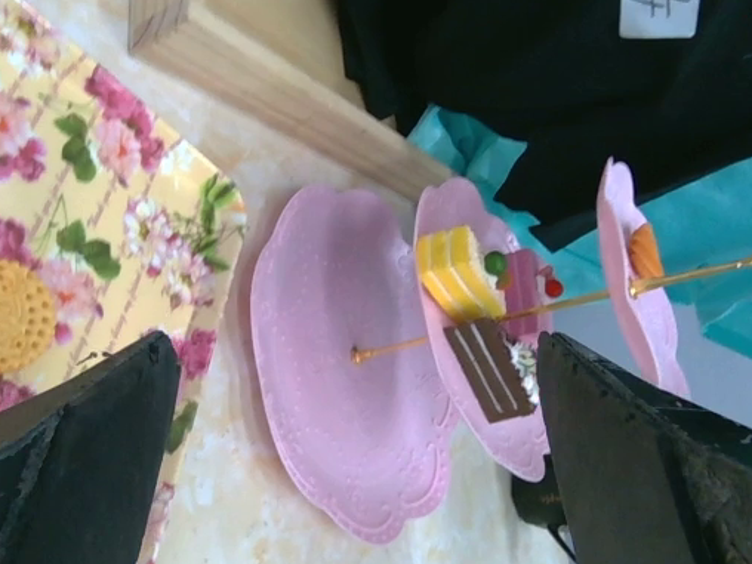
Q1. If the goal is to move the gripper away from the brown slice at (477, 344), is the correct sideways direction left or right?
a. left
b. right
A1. a

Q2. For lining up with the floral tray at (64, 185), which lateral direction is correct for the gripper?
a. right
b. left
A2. b

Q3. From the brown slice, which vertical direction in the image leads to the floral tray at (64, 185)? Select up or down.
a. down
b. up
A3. b

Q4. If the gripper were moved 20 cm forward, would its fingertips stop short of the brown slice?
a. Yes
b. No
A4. b

